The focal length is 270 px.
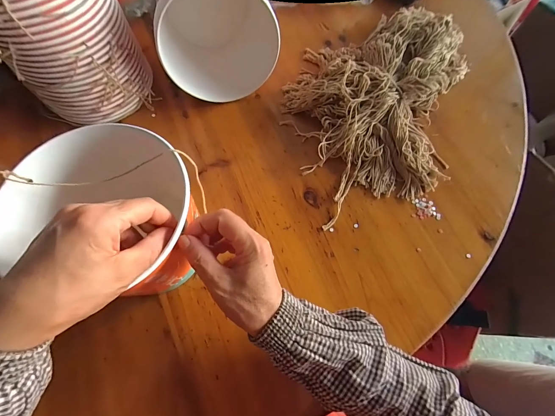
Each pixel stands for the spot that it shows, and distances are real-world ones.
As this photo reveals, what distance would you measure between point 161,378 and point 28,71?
39.9 cm

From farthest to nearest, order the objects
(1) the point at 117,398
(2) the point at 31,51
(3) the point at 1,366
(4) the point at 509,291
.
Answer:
(4) the point at 509,291
(2) the point at 31,51
(1) the point at 117,398
(3) the point at 1,366

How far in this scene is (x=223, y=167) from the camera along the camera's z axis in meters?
0.40

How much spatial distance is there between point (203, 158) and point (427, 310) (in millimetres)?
365

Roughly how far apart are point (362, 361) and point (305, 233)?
0.554ft

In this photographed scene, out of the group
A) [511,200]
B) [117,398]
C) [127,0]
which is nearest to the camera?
[117,398]

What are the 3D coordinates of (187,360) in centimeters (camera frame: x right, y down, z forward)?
(-10.1, 17.2, 30.3)

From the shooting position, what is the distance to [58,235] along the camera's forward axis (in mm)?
167

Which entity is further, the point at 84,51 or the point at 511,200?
the point at 511,200

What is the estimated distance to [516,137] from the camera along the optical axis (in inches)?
16.89

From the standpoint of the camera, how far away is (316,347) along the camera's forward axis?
0.23 meters

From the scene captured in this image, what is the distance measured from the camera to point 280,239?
36.1 centimetres

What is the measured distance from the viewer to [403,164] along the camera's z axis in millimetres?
393

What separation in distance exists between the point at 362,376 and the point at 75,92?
1.567 ft

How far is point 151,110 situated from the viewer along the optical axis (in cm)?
43.8

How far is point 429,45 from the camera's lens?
42.9 cm

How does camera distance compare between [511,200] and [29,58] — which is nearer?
[29,58]

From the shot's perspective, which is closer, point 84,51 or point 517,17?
point 84,51

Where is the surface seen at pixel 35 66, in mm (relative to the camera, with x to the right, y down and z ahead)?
(-294, -171, 334)

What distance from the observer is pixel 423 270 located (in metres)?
0.35

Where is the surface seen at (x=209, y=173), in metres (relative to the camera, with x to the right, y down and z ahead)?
(-0.099, -0.050, 0.395)

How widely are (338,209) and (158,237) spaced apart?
0.791 ft

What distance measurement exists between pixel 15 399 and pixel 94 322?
16.7 cm
